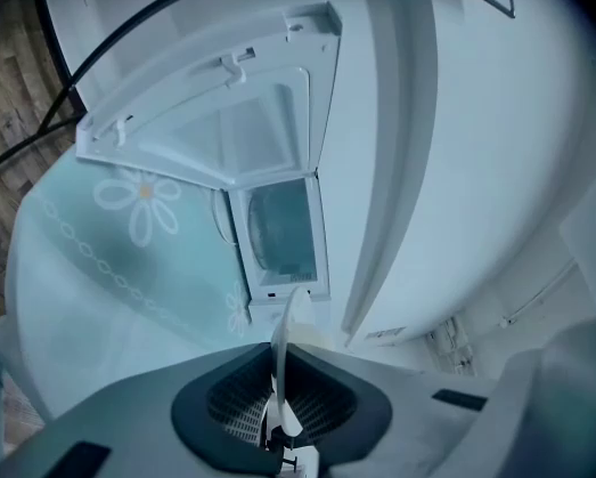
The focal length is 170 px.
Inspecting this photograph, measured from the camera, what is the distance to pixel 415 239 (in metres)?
0.899

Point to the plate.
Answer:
(284, 339)

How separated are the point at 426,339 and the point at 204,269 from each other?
12.422 ft

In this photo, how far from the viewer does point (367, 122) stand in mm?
640

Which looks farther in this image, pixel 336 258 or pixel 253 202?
pixel 336 258

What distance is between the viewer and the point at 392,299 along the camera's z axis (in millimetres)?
1389

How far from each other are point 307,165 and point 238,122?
0.201 metres

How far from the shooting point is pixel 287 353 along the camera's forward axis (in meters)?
0.088

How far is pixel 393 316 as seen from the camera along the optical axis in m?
1.682

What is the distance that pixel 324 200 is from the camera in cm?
87.8

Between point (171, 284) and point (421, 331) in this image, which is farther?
point (421, 331)

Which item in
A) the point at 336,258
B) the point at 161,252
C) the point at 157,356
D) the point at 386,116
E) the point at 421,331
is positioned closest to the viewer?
the point at 157,356

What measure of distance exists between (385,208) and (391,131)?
1.330 ft

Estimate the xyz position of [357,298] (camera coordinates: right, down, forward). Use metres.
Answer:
(0.599, 0.576, 1.621)

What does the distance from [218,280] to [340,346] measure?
116.08 inches

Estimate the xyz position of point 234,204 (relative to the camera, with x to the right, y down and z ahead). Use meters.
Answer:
(-0.175, -0.098, 0.456)

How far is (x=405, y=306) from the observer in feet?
4.990

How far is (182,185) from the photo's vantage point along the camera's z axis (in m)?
0.287
